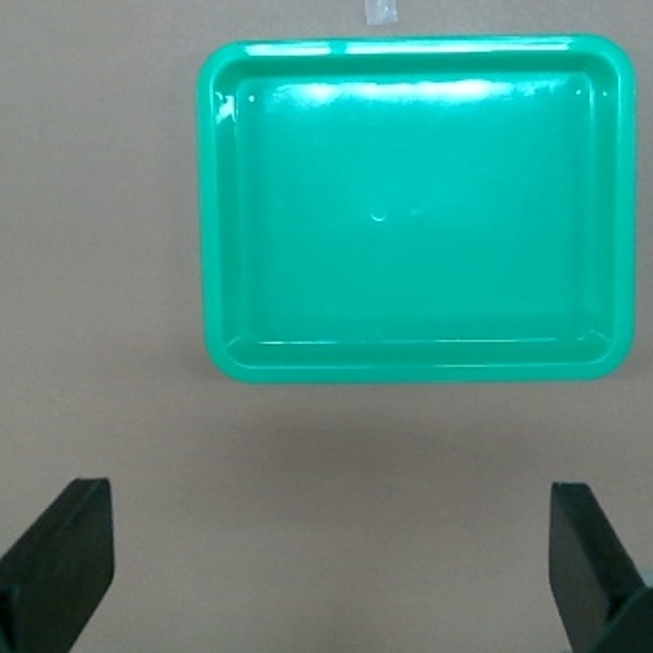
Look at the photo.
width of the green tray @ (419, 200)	0.33 meters
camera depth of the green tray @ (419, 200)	0.60 meters
